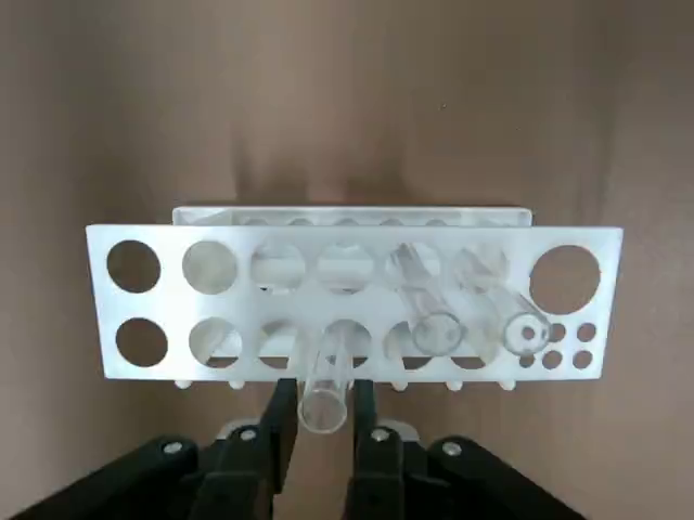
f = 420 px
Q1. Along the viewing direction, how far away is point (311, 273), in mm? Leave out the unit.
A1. 174

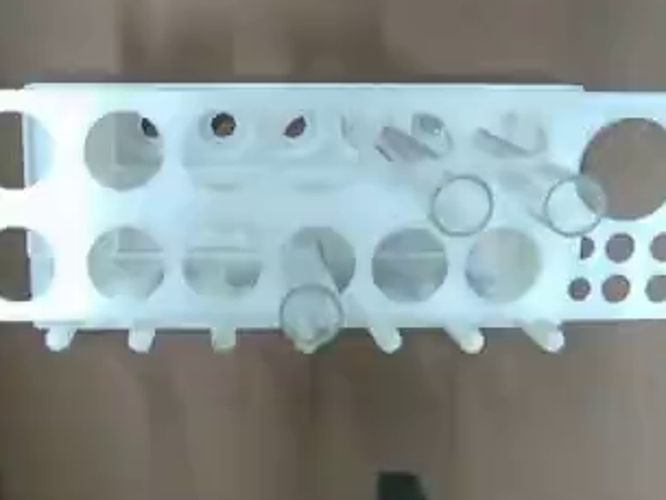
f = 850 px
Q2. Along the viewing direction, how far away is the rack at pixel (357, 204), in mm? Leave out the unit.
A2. 250

